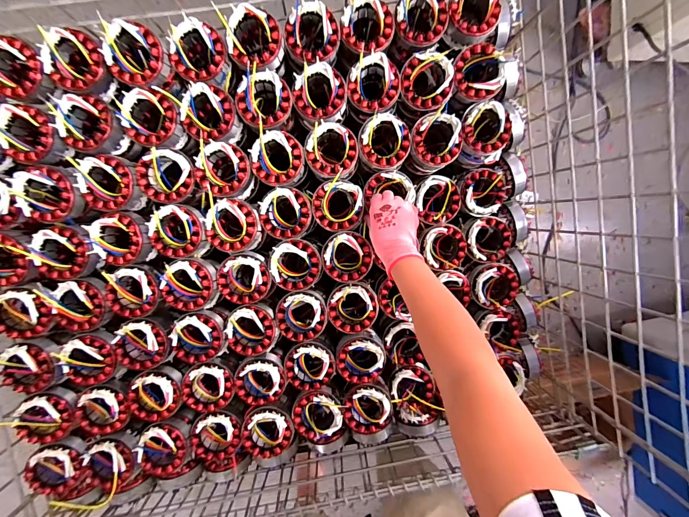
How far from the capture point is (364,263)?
55.8cm

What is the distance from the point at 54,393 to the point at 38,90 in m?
0.480

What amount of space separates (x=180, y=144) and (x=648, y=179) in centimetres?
132.3

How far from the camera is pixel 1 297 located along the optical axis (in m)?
0.500

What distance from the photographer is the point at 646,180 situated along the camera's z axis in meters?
1.021

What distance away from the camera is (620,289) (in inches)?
39.58

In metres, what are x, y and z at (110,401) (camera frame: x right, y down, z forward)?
(-0.387, 0.237, 0.541)

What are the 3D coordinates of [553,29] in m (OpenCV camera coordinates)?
(0.602, -0.659, 0.925)

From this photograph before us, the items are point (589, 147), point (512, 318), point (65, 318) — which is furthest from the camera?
point (589, 147)

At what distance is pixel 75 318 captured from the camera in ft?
1.746

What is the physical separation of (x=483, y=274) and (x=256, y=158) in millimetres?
448

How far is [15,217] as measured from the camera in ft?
1.667

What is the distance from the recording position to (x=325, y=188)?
1.769 feet

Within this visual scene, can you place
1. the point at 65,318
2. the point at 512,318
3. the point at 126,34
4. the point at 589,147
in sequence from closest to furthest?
the point at 126,34 → the point at 65,318 → the point at 512,318 → the point at 589,147

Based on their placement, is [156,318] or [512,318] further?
[512,318]

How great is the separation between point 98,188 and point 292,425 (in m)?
0.502

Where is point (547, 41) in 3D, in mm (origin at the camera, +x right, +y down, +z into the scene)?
(594, -637, 944)

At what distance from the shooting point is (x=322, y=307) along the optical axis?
551 millimetres

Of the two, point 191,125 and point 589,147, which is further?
point 589,147

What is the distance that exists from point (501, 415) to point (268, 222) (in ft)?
1.394

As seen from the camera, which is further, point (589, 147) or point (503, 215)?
point (589, 147)

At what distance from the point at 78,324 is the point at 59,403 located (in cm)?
13.9

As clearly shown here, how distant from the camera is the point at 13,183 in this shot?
1.598 ft
